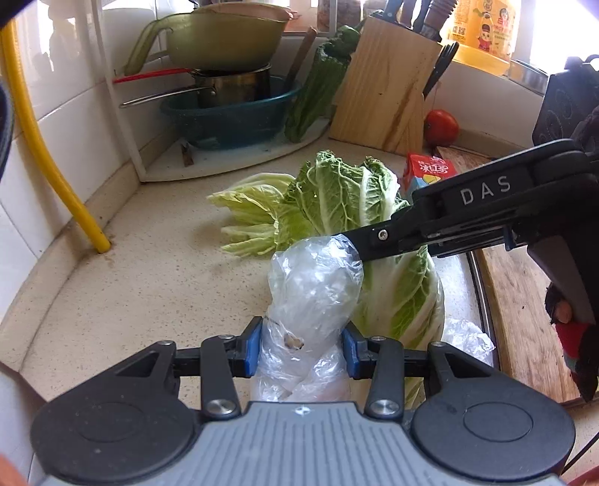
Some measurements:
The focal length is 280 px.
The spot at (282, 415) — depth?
~6 cm
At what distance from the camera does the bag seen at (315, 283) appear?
~13 cm
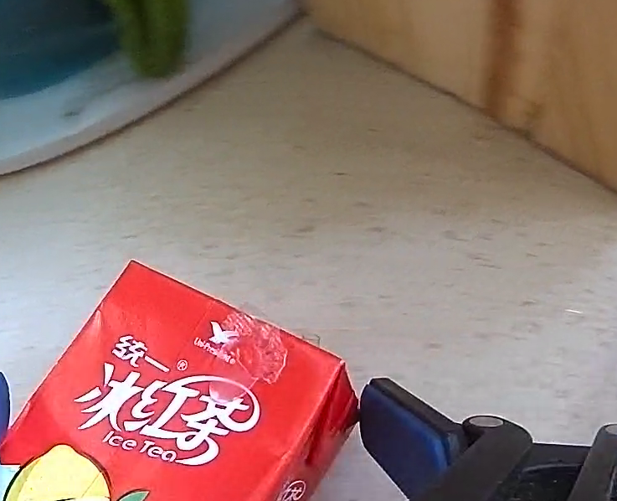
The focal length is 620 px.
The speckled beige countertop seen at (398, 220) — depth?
~20 cm
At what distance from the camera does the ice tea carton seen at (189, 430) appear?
~12 cm
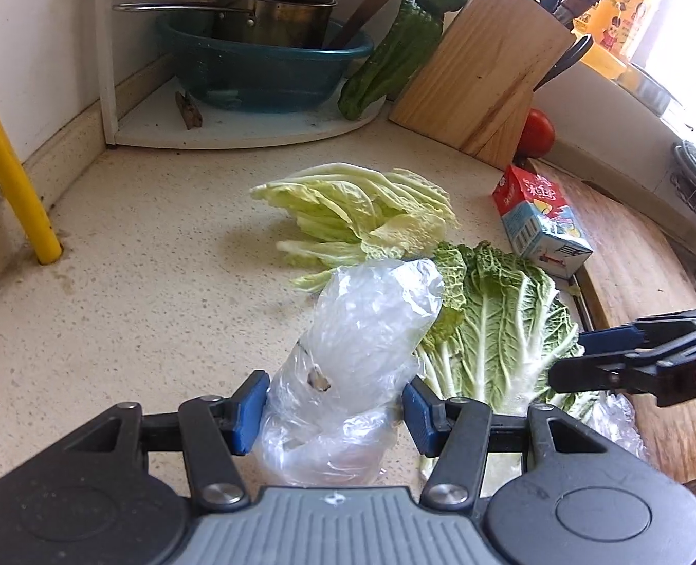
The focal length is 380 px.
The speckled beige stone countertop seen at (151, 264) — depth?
~21 cm
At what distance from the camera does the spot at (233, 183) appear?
~28 cm
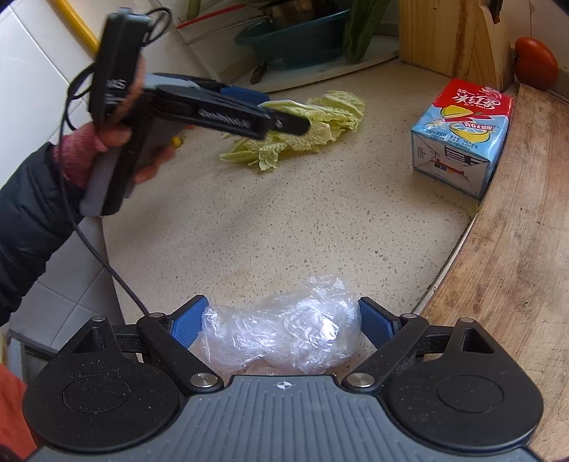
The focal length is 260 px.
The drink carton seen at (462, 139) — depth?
~14 cm
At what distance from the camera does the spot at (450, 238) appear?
~16 cm
